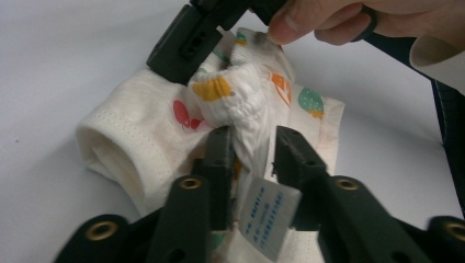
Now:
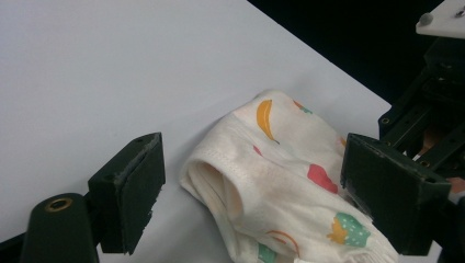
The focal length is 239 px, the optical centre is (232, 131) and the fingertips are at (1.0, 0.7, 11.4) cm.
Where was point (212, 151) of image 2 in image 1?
[106, 113]
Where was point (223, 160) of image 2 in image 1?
[118, 123]
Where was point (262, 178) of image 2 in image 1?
[177, 142]
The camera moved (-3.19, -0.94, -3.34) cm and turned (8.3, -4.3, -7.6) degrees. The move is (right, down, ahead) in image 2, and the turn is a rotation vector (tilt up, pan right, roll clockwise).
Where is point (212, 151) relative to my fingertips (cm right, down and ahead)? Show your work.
Same point in image 1: (106, 113)
Lens distortion: small
With the camera's turn undone = (106, 113) rotated by (-8.3, 4.3, 7.6) degrees = (130, 133)
Shift in x = 130 - 212 = -82 px
Pixels from centre = 130 - 232 = -102 px
Depth = (focal length · move right - pixels from centre · move ahead) / shift = (239 · (-3.19) - (-102) · (-3.34)) / (-82) = (-762.41 - 340.68) / (-82) = -1103.09 / (-82) = 13.5 cm
Right of the camera = (x - centre x) · depth / focal length = (212 - 232) · 13.5 / 239 = -1.1 cm
Down from the camera = (y - centre y) · depth / focal length = (151 - 131) · 13.5 / 239 = 1.1 cm
Offset = (right, down, depth) - fingertips = (-1.1, 1.1, 13.5) - (1.0, 0.7, 11.4) = (-2.1, 0.4, 2.1) cm
Between the fingers? no
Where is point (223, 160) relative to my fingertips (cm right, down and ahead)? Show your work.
Same point in image 1: (118, 123)
Lens distortion: small
With the camera's turn undone = (118, 123) rotated by (-8.3, 4.3, 7.6) degrees = (139, 144)
Shift in x = 139 - 223 = -84 px
Pixels from centre = 139 - 232 = -93 px
Depth = (focal length · move right - pixels from centre · move ahead) / shift = (239 · (-3.19) - (-93) · (-3.34)) / (-84) = (-762.41 - 310.62) / (-84) = -1073.03 / (-84) = 12.8 cm
Right of the camera = (x - centre x) · depth / focal length = (223 - 232) · 12.8 / 239 = -0.5 cm
Down from the camera = (y - centre y) · depth / focal length = (160 - 131) · 12.8 / 239 = 1.6 cm
Offset = (right, down, depth) - fingertips = (-0.5, 1.6, 12.8) - (1.0, 0.7, 11.4) = (-1.5, 0.9, 1.4) cm
Between the fingers? maybe
